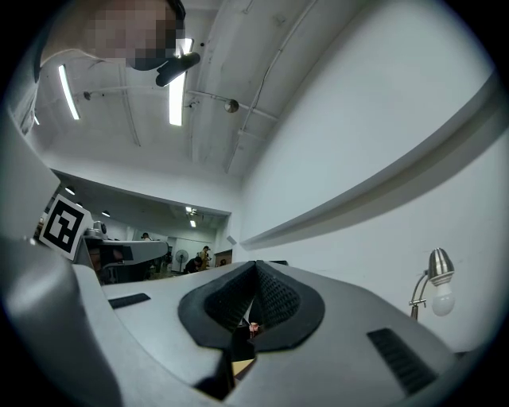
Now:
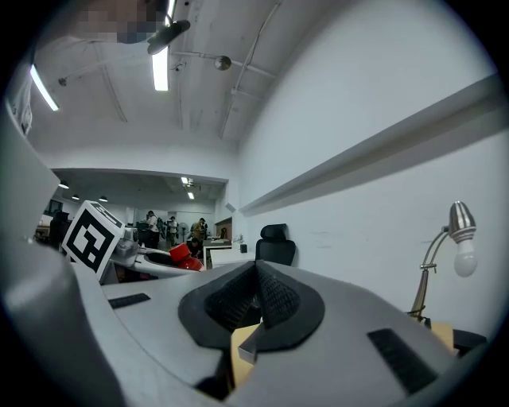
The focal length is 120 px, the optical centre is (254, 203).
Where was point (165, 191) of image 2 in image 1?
[168, 216]
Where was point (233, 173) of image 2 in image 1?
[236, 207]
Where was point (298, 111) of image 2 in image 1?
[297, 155]
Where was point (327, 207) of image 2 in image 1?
[325, 246]
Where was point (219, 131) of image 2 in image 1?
[225, 166]
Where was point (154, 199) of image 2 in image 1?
[156, 223]
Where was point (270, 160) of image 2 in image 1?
[271, 199]
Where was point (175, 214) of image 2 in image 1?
[175, 240]
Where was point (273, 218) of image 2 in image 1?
[273, 253]
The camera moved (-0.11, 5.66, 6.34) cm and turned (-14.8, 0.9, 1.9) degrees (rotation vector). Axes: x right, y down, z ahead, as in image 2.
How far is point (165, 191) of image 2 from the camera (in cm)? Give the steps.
In image 1: (168, 216)
Lens distortion: too large to triangulate
Depth by eye: about 495.5 cm
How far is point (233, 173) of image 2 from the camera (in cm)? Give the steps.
In image 1: (236, 207)
Lens distortion: small
Without the rotation = (236, 207) rotated by (14.8, -0.9, -1.9) degrees = (233, 176)
Parallax in y = 176 - 173 = 3 px, too small to triangulate
Depth by eye: about 257.0 cm
